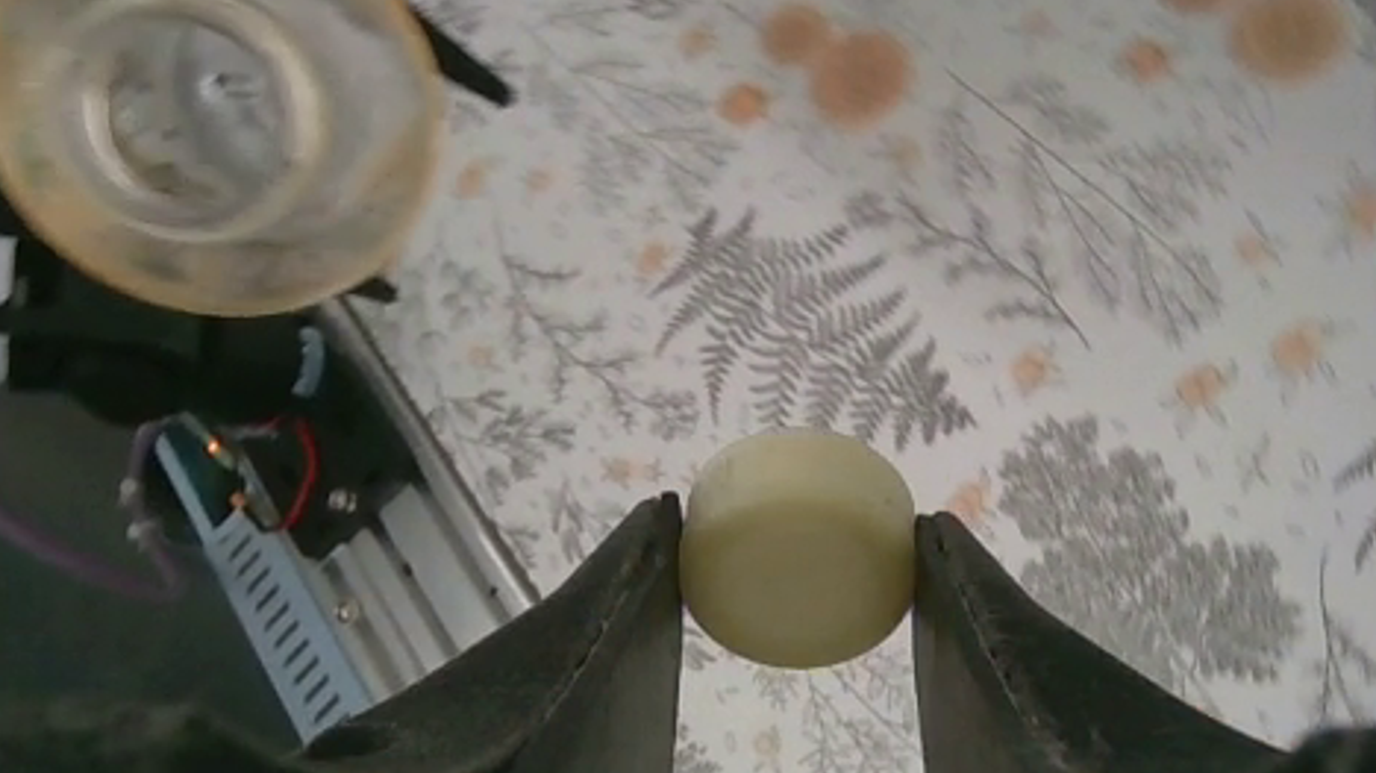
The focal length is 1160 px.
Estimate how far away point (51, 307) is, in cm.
44.3
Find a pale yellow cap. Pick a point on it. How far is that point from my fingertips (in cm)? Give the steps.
Where the fingertips would meet: pixel (800, 532), depth ≈ 14.9 cm
Pale yellow cap: pixel (798, 542), depth ≈ 13.5 cm
Forward = object depth − fingertip depth = 13.5 − 14.9 = -1.4 cm
Right of the fingertips ≈ 0.0 cm
Down from the fingertips ≈ -0.1 cm
Straight-line distance = √(forward² + right² + down²) = √((-1.4)² + 0.0² + (-0.1)²) = 1.4 cm
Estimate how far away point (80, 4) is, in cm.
15.3
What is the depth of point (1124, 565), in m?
0.418
